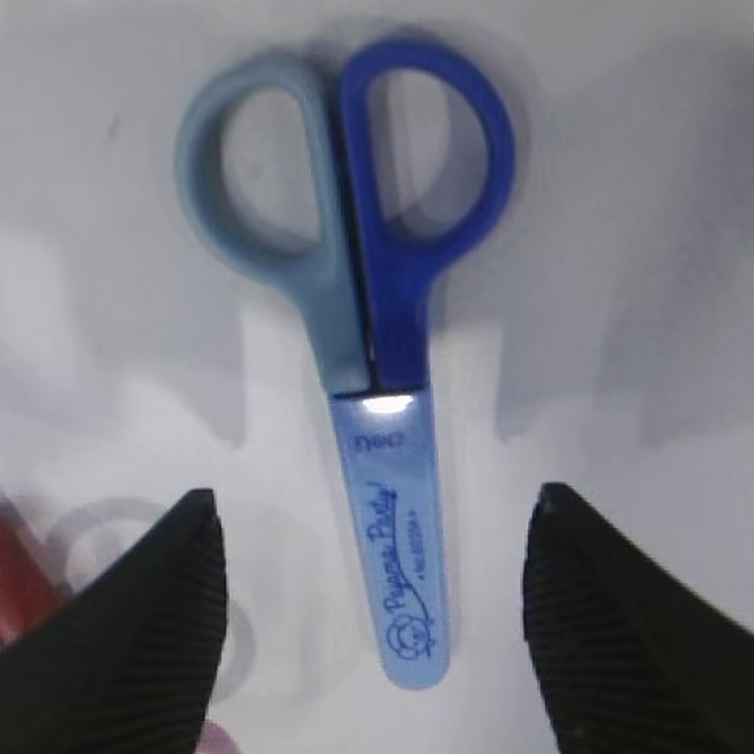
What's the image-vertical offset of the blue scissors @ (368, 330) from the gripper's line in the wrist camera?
up by 2.2 centimetres

